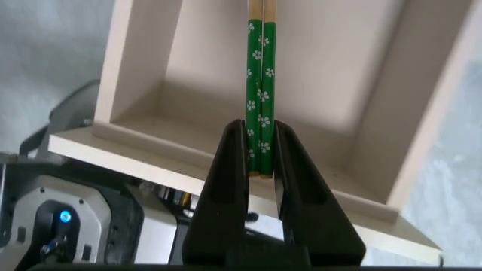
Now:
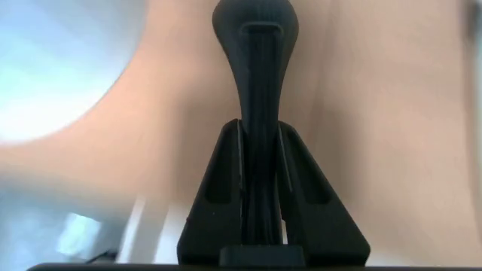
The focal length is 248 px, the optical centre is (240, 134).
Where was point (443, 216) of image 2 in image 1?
out of view
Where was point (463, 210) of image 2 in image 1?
out of view
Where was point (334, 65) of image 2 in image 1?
out of view
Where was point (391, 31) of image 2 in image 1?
out of view
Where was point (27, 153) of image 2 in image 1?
out of view
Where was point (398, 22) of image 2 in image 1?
out of view
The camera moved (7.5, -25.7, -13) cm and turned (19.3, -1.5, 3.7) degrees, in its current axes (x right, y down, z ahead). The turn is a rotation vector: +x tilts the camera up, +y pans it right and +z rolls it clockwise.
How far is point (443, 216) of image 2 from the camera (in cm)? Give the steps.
Same point in image 1: out of view, so can't triangulate
Estimated depth ≈ 15.0 cm
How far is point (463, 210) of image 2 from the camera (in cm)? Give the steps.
Same point in image 1: out of view, so can't triangulate
Estimated depth ≈ 15.0 cm
